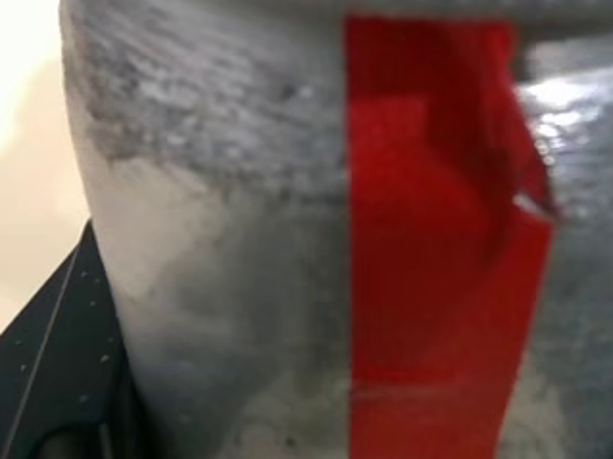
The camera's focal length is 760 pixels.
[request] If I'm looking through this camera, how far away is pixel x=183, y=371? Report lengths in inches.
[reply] It's about 2.3 in away.
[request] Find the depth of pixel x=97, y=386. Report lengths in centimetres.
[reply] About 6.2 cm from the camera.
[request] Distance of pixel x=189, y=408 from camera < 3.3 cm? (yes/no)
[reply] no
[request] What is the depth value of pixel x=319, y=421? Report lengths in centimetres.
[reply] Around 5.6 cm.
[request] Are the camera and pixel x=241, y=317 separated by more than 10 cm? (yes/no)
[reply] no
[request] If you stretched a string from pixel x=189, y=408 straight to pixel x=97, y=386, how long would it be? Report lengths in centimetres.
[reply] Estimated: 0.8 cm.
